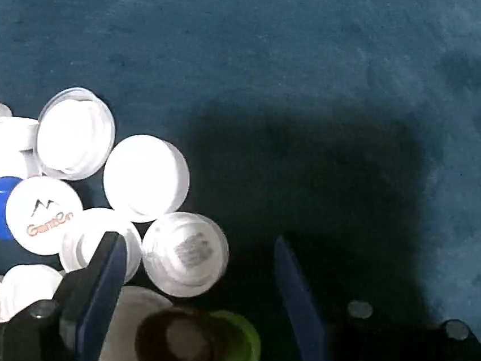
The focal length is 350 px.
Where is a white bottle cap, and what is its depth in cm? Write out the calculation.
Location: (144, 183)
Edge pixels: (124, 213), (169, 143)
Apparent size = sqrt((169 - 124)^2 + (213 - 143)^2) = 83 px
Actual size: about 3.1 cm
Distance from the camera = focal length * actual size / apparent size = 350 * 3.1 / 83 = 13.1 cm
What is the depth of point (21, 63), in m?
0.175
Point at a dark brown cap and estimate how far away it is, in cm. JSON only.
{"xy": [176, 345], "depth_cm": 10.4}
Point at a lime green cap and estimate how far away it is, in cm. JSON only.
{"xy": [235, 356], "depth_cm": 10.2}
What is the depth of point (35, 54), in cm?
17.2
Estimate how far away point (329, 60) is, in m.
0.120
